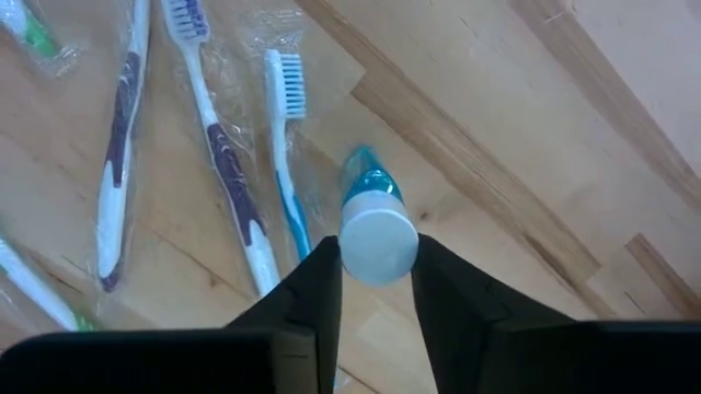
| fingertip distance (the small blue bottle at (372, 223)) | 1.7 centimeters |
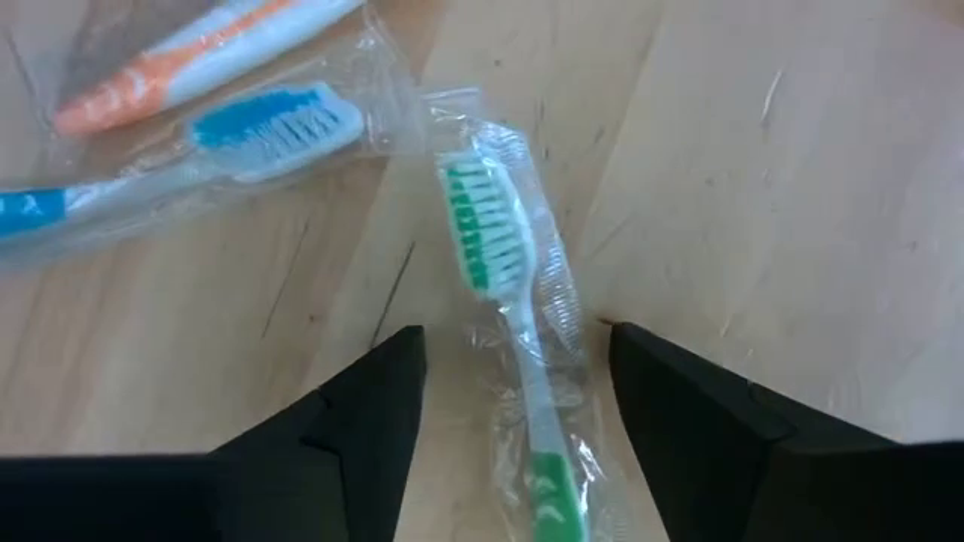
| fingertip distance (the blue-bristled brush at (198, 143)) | 7.8 centimeters |
